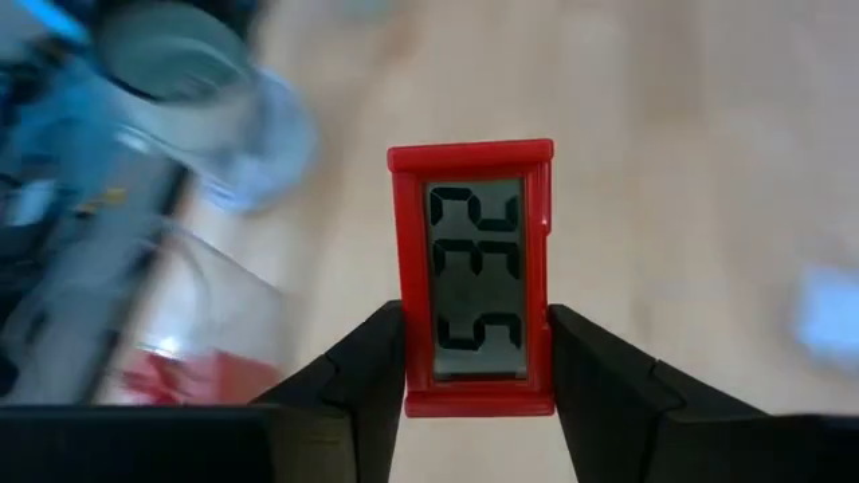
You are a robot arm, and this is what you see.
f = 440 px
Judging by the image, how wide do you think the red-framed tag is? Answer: 32 millimeters
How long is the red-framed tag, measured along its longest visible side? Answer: 58 millimeters
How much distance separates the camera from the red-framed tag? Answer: 93 millimeters
